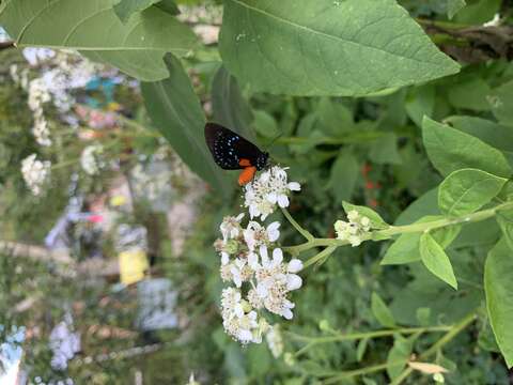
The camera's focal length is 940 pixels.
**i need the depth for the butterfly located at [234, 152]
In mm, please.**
That's 325 millimeters.

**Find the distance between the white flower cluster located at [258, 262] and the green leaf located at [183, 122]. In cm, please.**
Roughly 7.5 centimeters.

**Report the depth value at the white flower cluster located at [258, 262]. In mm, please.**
The camera is 322 millimeters from the white flower cluster located at [258, 262].

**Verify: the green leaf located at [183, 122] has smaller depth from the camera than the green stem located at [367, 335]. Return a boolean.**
true

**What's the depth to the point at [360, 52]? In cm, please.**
Roughly 29.8 centimeters.

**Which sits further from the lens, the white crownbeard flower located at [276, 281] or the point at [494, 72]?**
The point at [494, 72] is deeper.

